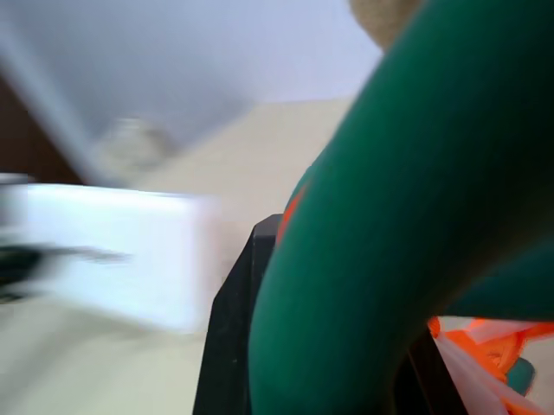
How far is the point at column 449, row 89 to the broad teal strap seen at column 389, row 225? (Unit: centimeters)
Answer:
1.8 centimeters
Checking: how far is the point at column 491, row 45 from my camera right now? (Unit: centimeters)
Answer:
3.7 centimeters
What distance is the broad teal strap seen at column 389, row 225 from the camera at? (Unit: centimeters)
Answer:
4.4 centimeters
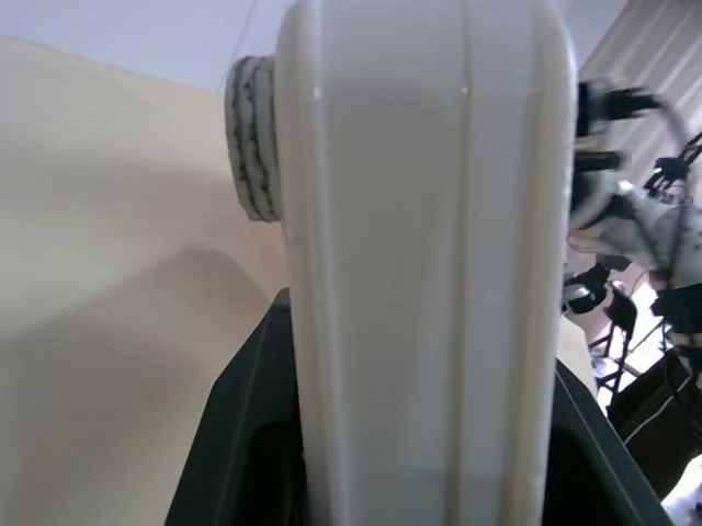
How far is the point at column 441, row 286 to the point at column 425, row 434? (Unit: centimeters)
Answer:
2.1 centimeters
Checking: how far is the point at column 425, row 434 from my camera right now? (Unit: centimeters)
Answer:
6.0 centimeters
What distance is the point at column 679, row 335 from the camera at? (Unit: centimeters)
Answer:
35.7 centimeters
